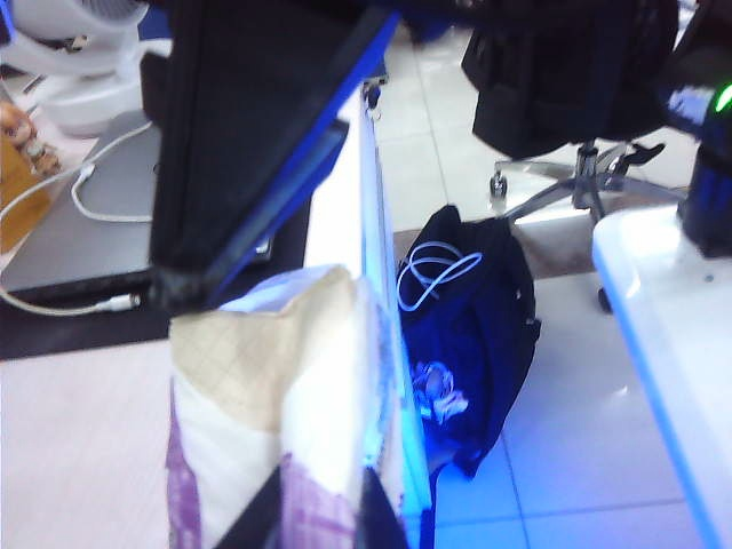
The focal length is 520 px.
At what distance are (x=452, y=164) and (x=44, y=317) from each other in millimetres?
1605

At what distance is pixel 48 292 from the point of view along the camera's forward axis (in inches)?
16.16

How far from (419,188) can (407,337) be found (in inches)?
39.52

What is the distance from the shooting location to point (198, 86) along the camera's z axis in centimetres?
10.7

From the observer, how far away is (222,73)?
0.356 feet

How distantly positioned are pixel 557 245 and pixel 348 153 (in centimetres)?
104.4

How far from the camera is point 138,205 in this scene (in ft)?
1.55

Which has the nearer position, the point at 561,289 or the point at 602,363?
the point at 602,363

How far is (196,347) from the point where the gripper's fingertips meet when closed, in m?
0.04

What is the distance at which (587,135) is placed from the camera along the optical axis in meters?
1.08

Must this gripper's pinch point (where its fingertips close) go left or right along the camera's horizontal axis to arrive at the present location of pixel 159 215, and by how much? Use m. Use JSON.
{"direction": "left", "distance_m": 0.032}

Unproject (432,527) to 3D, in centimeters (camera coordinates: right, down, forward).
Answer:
(10.0, 44.0, 91.1)

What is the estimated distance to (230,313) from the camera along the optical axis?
10.9 cm

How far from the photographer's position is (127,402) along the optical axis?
33.7 cm

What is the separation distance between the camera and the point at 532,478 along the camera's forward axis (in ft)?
3.16

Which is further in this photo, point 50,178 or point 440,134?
point 440,134

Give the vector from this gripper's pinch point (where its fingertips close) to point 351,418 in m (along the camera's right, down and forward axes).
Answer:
(0.005, -0.012, 0.001)

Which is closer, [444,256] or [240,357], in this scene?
[240,357]

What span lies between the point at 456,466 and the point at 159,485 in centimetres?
78.3

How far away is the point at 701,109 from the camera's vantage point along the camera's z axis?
0.29 m

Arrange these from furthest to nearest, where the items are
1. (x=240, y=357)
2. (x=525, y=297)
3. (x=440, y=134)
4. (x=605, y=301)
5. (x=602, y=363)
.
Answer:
(x=440, y=134) > (x=605, y=301) > (x=602, y=363) > (x=525, y=297) > (x=240, y=357)

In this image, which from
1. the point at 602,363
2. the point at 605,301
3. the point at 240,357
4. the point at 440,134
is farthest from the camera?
the point at 440,134

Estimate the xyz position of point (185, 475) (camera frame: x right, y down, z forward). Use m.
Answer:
(-0.038, 0.040, 0.104)

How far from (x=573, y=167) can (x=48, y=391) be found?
1363 millimetres

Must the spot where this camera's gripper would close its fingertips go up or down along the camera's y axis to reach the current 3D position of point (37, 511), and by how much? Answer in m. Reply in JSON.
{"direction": "down", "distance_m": 0.094}

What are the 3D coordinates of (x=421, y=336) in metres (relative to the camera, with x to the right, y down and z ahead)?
(0.076, 0.101, 0.859)

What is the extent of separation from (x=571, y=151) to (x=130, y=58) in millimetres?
1251
